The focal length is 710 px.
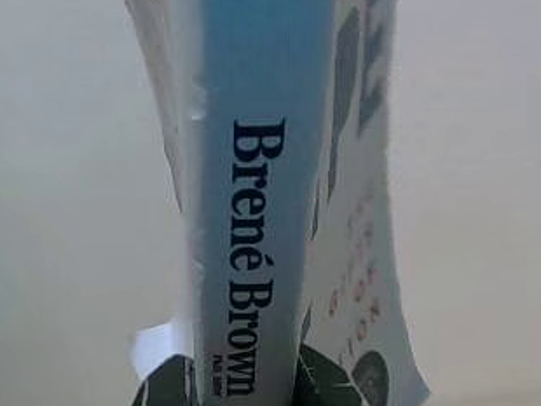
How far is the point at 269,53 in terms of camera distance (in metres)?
0.07

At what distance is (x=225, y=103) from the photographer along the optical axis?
2.65 inches

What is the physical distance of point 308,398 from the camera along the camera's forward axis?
3.52 inches

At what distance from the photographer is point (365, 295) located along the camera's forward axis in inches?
6.79

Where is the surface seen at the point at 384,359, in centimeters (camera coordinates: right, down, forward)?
(3.1, 4.3, 19.3)

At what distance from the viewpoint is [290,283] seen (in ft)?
0.25

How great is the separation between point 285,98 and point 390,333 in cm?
13.6

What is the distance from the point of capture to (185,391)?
0.286 feet

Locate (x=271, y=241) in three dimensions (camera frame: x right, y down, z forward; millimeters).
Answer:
(0, 4, 74)

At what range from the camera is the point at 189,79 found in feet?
0.22

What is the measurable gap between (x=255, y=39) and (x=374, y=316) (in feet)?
0.41

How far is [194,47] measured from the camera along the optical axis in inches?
2.59

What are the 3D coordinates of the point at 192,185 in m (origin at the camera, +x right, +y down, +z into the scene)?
(-0.008, -0.002, 0.071)

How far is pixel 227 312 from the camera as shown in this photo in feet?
0.26

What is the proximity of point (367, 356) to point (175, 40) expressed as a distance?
0.13 metres
